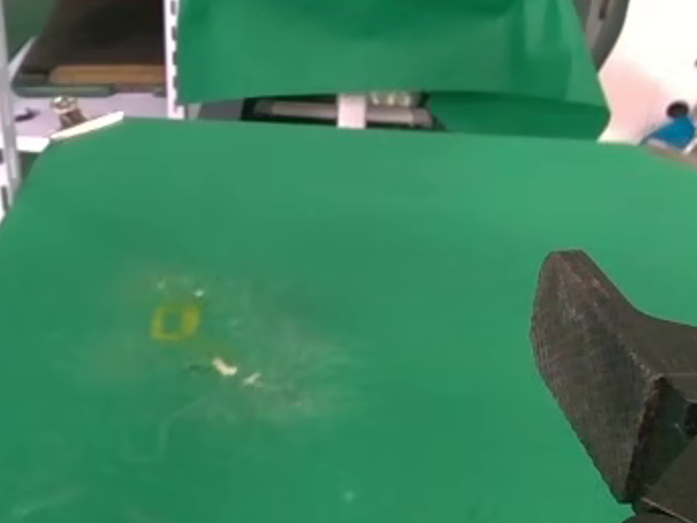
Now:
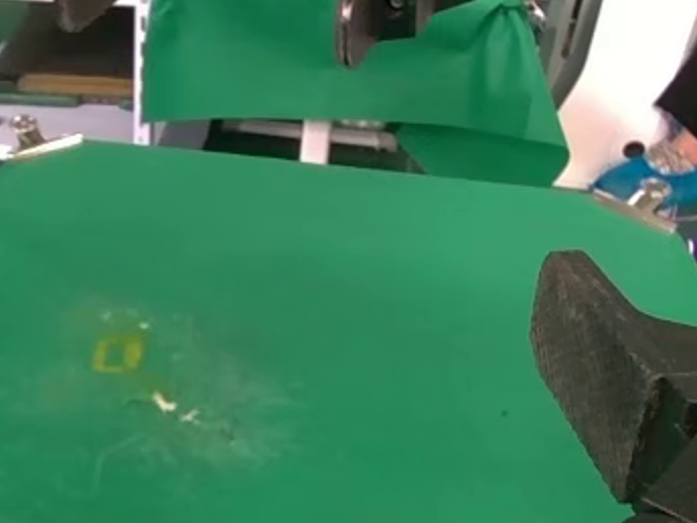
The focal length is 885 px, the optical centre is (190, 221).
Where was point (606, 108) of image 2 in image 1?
[646, 72]
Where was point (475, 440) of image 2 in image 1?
[543, 392]
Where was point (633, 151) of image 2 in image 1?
[676, 111]
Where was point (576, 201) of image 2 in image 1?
[627, 153]
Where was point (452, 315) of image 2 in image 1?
[511, 269]
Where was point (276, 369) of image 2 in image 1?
[335, 330]
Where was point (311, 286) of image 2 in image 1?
[364, 248]
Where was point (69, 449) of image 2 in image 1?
[133, 416]
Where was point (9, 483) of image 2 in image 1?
[75, 451]
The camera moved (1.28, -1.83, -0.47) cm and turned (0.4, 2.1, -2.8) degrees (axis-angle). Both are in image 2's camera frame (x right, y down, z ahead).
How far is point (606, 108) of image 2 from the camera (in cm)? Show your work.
In image 1: (646, 72)
Lens distortion: small
Corrected for the turn = (646, 72) rotated by (-0.4, -2.1, 2.8) degrees = (612, 102)
Shift in x = 612 - 606 = 6 px, too small to triangulate
Depth by eye ~ 192.1 cm
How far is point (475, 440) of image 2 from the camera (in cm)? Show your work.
In image 1: (543, 392)
Lens distortion: small
Corrected for the turn = (543, 392) rotated by (-0.4, -2.1, 2.8) degrees = (498, 412)
Shift in y = 412 - 440 = -28 px
Pixels from centre = 412 - 221 = 191 px
Depth = (focal length * move down - pixels from centre * move ahead) / shift = (885 * (-1.83) - 191 * (-0.47)) / (-28) = (-1619.55 - (-89.77)) / (-28) = -1529.78 / (-28) = 54.6 cm
